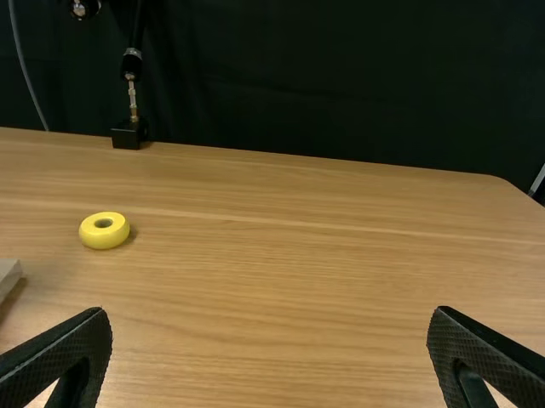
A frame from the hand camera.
What's the depth of pixel (x=169, y=59) in this frame (inches)? Round it. Answer in JSON.
Answer: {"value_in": 25}
What's the depth of pixel (x=442, y=324) in this frame (inches)? Round it. Answer in JSON.
Answer: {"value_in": 3}
What's the depth of pixel (x=361, y=307) in this frame (inches)? Round it. Answer in JSON.
Answer: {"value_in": 12}
What's the depth of pixel (x=381, y=45) in this frame (inches)? Round it. Answer in JSON.
Answer: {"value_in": 24}
What's the depth of pixel (x=420, y=263) in this frame (inches)? Round it. Answer in JSON.
Answer: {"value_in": 15}
